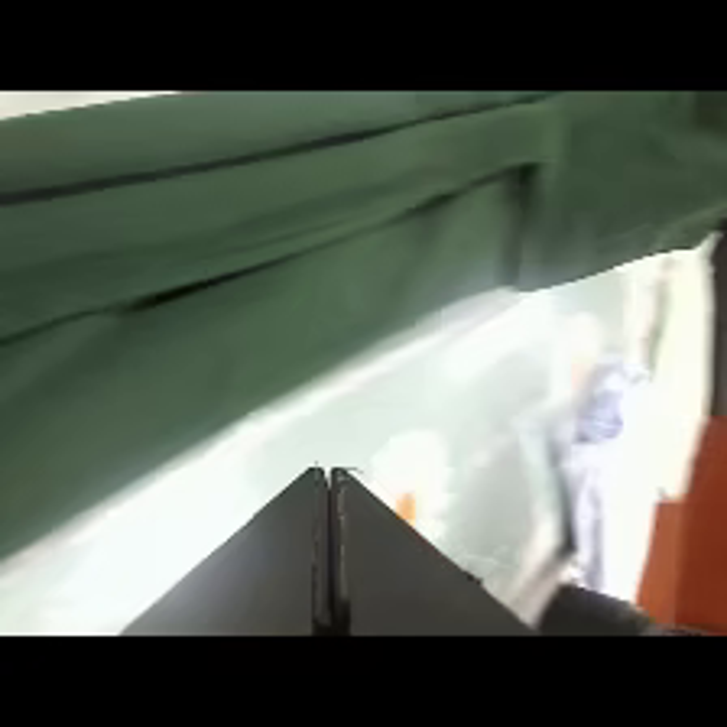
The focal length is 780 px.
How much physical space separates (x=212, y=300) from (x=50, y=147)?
99mm

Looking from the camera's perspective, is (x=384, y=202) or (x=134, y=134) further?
(x=384, y=202)

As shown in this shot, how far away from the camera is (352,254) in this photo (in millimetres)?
419

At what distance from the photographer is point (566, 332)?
0.697 m

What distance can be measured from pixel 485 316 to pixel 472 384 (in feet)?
0.166

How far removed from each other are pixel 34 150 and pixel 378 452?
0.908 ft

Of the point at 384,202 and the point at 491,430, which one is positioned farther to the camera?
the point at 491,430

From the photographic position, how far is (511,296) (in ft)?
1.953

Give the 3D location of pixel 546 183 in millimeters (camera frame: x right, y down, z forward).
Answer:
(149, -138, 556)

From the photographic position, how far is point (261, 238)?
35.5 centimetres

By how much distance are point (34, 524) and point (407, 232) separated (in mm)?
269

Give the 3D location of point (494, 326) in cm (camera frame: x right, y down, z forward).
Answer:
(11.6, -3.7, 58.1)

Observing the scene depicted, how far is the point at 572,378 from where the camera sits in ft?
2.392

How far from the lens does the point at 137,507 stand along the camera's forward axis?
329 mm

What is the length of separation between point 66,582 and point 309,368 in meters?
0.161

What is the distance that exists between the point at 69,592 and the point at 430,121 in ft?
1.028

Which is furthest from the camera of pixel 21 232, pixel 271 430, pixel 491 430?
pixel 491 430

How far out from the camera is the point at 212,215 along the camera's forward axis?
326 mm

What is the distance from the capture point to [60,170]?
270 mm

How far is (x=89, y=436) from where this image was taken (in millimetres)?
301

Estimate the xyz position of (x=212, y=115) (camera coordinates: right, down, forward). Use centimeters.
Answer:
(-5.2, -10.7, 31.9)

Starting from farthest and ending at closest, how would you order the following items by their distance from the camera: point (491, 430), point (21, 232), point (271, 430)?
point (491, 430) → point (271, 430) → point (21, 232)
